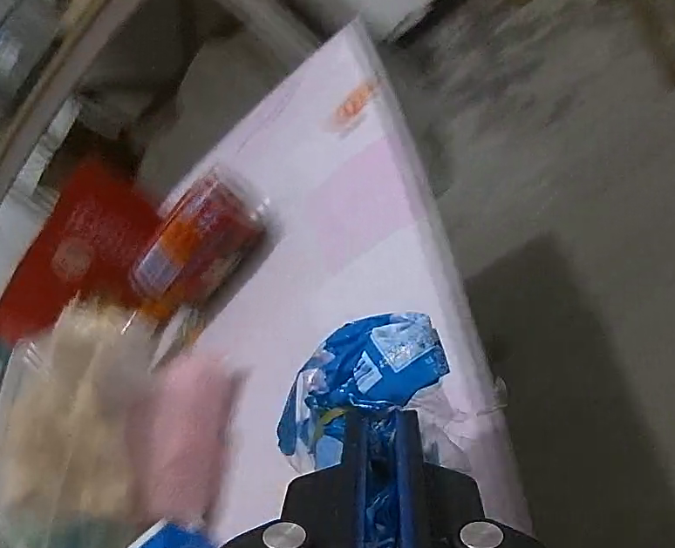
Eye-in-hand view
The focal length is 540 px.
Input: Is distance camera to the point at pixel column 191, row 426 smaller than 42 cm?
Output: Yes
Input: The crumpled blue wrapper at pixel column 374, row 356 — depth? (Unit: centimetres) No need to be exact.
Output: 13 cm
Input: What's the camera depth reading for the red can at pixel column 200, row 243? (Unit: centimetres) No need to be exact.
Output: 38 cm
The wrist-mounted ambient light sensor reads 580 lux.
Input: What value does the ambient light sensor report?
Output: The ambient light sensor reports 580 lux.
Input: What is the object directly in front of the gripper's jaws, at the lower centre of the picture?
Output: It is a crumpled blue plastic wrapper.
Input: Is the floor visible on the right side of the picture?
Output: Yes, the grey floor is visible on the right side.
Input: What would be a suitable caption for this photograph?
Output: Robot gripper above a cluttered tabletop
